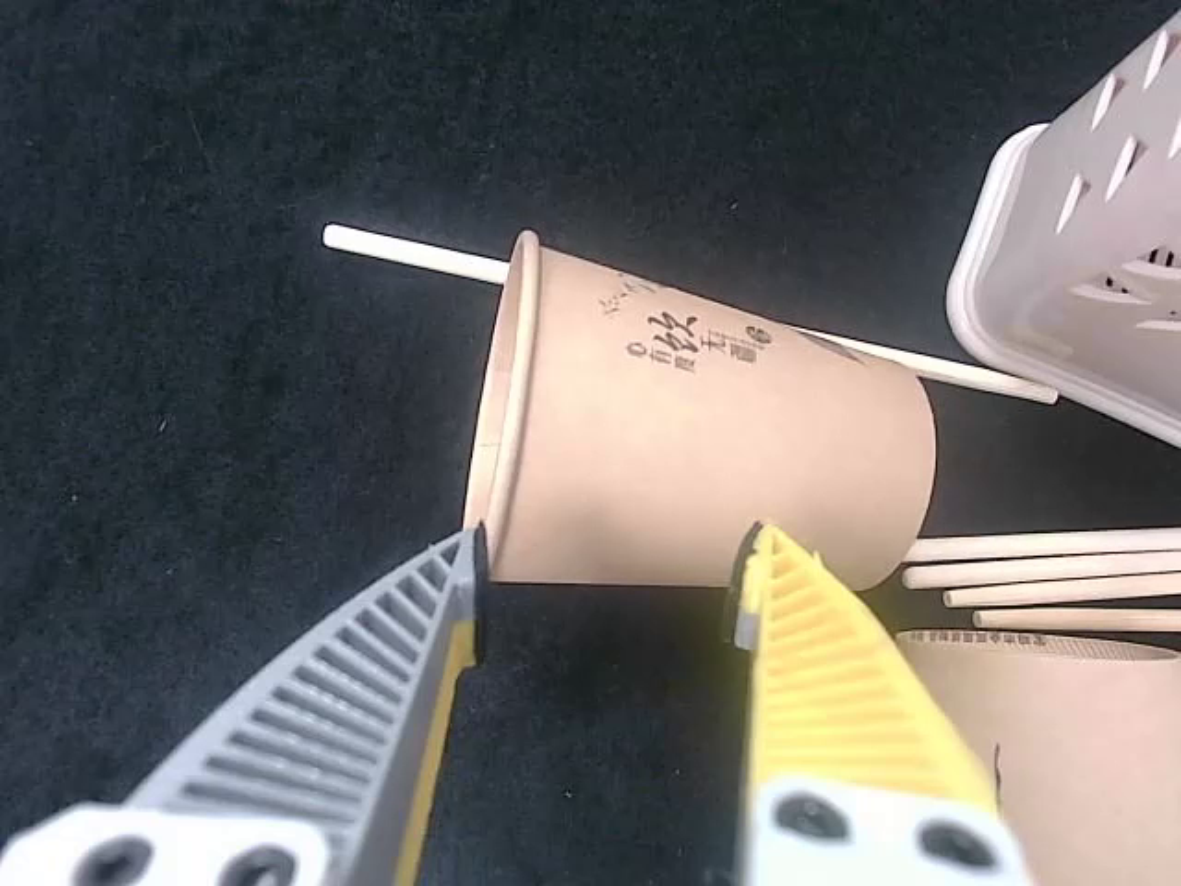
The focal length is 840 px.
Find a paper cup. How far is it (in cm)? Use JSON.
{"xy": [702, 453], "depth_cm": 15.3}
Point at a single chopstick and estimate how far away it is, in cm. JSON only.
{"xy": [397, 250], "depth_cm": 22.5}
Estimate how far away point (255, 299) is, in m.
0.224
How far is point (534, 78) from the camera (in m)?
0.238
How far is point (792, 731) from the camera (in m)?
0.092
